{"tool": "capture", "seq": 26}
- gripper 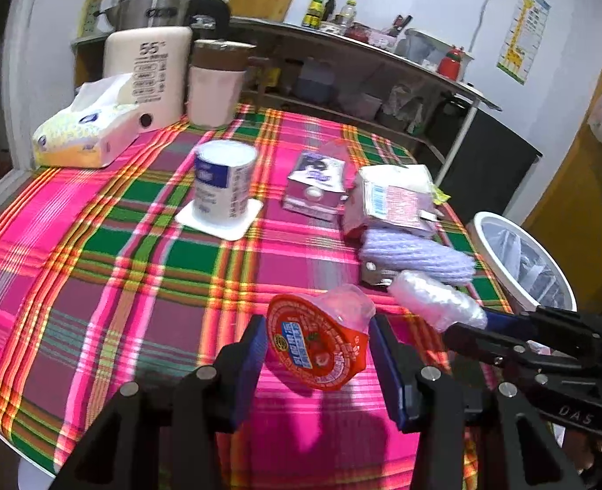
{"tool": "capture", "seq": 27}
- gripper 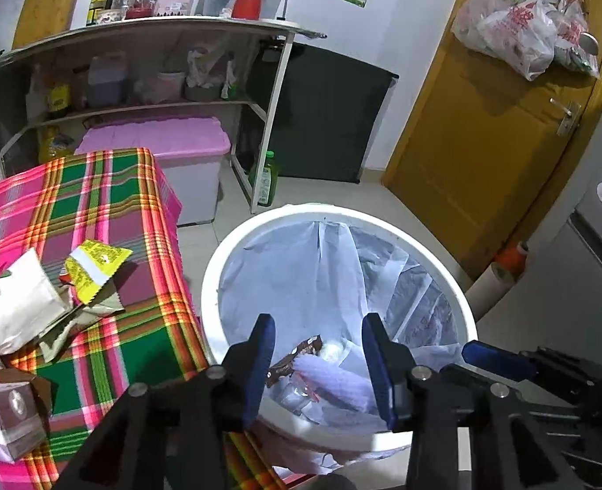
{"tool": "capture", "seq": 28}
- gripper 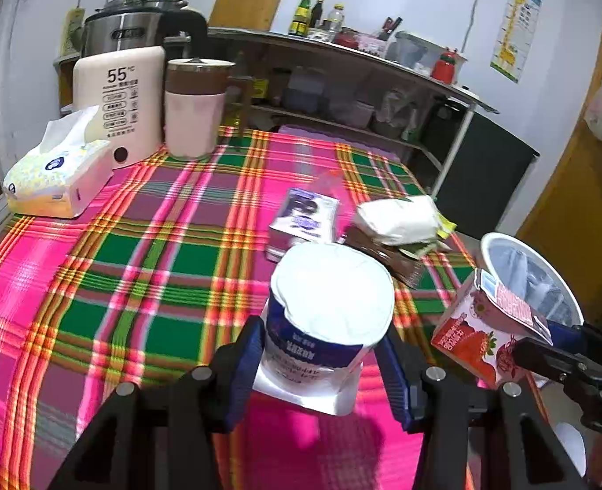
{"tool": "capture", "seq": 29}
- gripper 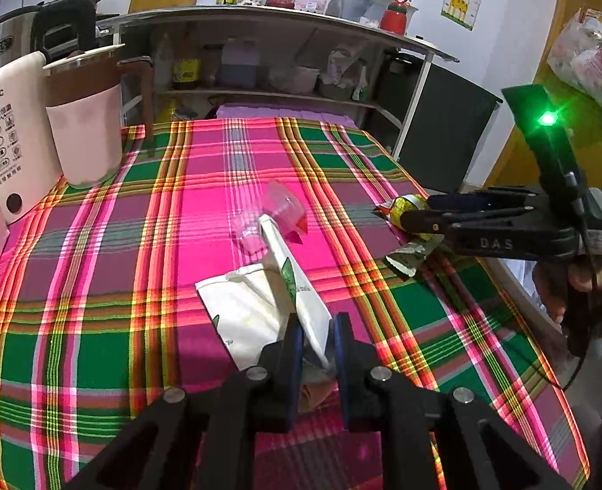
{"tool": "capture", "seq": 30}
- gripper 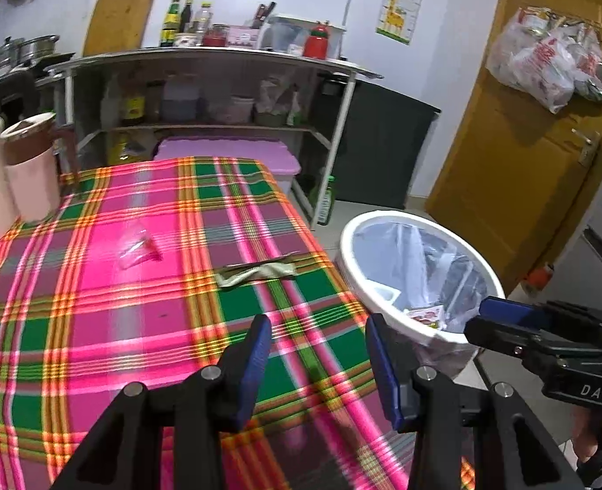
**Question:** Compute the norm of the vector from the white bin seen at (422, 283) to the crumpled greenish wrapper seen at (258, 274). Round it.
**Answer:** About 31 cm

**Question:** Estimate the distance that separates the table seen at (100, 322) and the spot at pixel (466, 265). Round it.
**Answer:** About 47 cm

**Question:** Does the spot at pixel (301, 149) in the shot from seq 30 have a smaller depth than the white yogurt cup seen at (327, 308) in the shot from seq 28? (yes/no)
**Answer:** No

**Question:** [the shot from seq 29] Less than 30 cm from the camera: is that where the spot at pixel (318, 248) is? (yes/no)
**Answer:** Yes

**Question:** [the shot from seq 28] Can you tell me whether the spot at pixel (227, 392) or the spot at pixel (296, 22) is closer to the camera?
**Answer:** The spot at pixel (227, 392)

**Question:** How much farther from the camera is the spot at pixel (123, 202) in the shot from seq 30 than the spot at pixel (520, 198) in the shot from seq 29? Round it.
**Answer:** 14 cm

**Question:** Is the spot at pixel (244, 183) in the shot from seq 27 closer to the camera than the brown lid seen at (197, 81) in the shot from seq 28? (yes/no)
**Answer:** No

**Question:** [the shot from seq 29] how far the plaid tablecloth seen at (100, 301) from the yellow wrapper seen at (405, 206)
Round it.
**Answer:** About 24 cm

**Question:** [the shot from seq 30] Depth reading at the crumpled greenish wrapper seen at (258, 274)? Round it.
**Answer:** About 25 cm

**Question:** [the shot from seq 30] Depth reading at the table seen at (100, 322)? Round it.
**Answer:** About 18 cm

